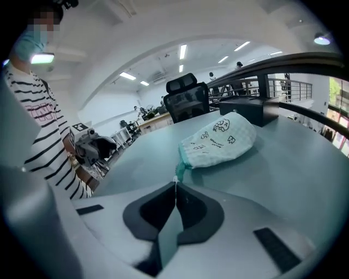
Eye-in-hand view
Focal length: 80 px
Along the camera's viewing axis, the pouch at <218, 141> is 17.8 cm out.
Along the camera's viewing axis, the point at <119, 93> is 413.9 cm out.
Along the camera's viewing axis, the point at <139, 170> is 25.2 cm out.
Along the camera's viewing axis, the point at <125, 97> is 461.5 cm out.
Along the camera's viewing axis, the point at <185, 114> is 94.5 cm out.
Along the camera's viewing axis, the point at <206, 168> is 17.0 cm out.
